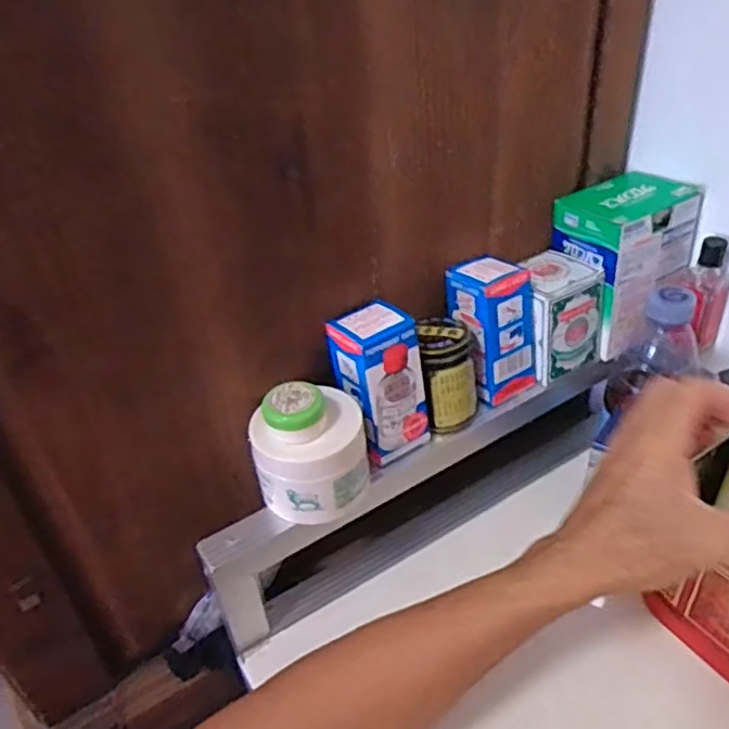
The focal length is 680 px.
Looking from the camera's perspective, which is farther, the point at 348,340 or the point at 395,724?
the point at 348,340

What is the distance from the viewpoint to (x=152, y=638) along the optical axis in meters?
0.484

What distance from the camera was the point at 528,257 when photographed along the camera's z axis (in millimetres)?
516

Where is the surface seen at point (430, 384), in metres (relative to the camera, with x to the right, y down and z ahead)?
(0.044, 0.013, 0.451)

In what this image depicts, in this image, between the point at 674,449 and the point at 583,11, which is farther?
the point at 583,11

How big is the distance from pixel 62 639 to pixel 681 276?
1.668 ft

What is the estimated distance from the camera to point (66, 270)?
347mm

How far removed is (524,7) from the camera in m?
0.402

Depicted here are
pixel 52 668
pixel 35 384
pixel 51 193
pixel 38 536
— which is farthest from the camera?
pixel 52 668

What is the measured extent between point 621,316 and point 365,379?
214 millimetres

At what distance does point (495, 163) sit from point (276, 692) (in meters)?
0.345

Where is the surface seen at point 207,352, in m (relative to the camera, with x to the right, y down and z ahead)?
(-0.092, -0.007, 0.396)

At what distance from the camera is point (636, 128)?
517 millimetres

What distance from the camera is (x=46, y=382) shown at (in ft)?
1.192

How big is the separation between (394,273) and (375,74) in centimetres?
12.6

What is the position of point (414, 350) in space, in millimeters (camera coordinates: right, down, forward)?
(32, -9, 429)

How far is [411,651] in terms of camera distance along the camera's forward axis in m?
0.333

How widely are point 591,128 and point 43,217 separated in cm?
37.7

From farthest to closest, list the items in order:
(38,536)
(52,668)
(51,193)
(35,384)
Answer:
1. (52,668)
2. (38,536)
3. (35,384)
4. (51,193)

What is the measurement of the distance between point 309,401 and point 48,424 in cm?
14.4

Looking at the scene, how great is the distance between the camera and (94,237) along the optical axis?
1.140 feet

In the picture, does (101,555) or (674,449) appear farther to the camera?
(101,555)

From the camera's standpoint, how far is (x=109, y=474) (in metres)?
0.400
